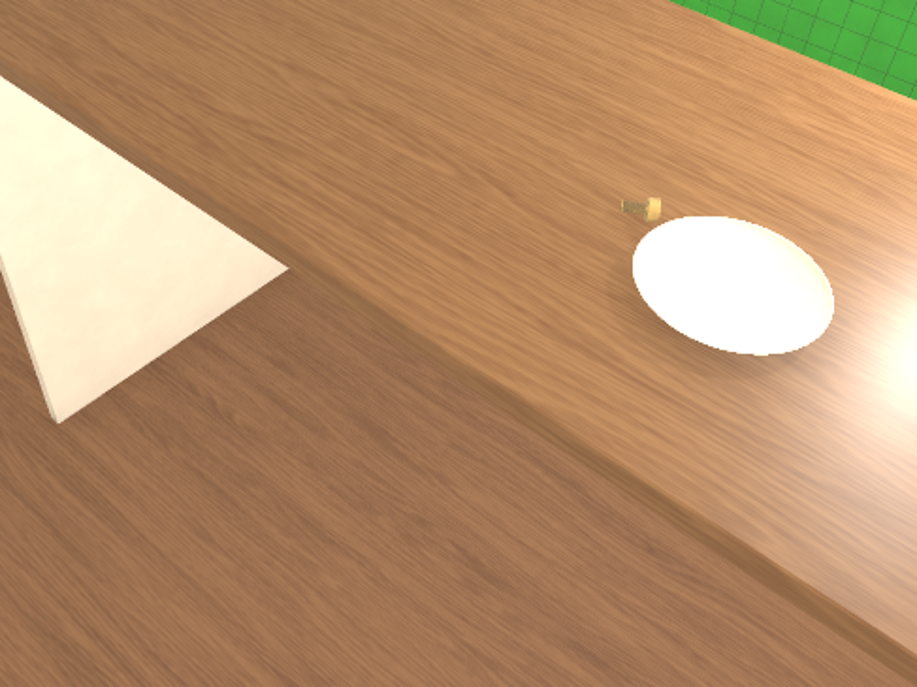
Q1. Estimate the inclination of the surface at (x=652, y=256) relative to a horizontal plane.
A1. 32°

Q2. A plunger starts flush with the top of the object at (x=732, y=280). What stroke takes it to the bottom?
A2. 16 mm

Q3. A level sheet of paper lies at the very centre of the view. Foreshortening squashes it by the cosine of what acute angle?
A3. 43°

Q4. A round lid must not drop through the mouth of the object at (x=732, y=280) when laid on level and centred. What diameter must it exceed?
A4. 176 mm

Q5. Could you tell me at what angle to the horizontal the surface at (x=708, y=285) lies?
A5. 0°

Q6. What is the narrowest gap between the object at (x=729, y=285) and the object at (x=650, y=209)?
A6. 20 mm

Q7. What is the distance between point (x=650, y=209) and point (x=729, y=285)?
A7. 109 mm

